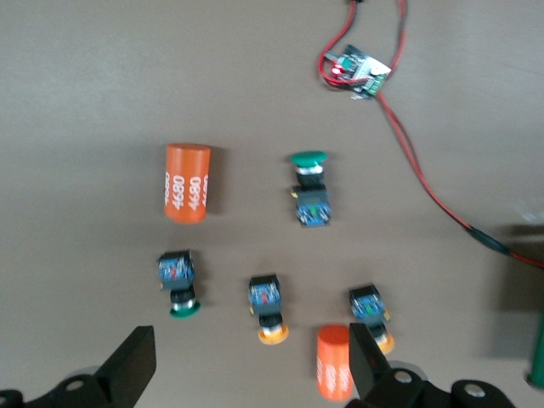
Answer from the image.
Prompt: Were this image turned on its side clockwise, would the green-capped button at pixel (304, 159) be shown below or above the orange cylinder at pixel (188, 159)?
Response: below

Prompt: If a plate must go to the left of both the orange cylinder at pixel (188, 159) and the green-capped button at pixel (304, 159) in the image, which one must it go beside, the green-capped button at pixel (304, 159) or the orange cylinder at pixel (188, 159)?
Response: the orange cylinder

